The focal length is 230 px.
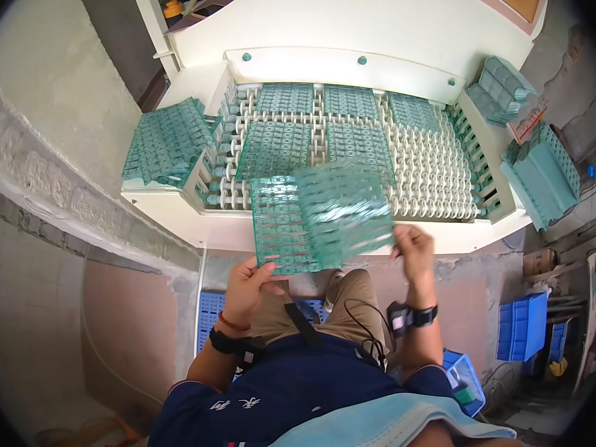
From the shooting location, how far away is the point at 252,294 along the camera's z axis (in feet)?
1.139

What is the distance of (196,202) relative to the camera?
40.8cm

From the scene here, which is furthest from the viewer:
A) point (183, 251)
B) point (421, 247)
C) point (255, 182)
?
point (183, 251)

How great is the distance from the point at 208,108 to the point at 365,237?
0.407 meters

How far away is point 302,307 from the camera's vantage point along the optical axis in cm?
122.9

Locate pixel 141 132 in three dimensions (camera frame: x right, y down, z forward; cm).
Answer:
(-32.2, -18.7, 36.4)

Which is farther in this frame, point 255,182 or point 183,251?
point 183,251

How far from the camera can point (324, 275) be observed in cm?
129.4

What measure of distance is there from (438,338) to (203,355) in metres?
0.444

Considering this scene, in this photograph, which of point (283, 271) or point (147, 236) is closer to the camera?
point (283, 271)

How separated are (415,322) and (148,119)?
0.664 meters

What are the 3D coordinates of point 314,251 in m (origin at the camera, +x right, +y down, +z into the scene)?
(0.027, 0.047, 0.381)

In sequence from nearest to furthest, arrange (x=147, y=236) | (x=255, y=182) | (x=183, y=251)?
(x=255, y=182) < (x=147, y=236) < (x=183, y=251)

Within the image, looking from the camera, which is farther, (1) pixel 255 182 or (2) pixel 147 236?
(2) pixel 147 236

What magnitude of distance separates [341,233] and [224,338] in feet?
0.891

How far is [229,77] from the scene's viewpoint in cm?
51.3

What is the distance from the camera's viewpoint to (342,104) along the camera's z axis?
0.536 meters

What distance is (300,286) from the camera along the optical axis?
50.49 inches

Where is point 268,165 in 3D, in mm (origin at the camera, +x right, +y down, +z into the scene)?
(-60, -121, 467)

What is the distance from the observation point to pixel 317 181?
0.389 m

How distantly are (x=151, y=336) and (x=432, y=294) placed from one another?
1.524m

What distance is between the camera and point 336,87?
568 millimetres

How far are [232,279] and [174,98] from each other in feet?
1.452
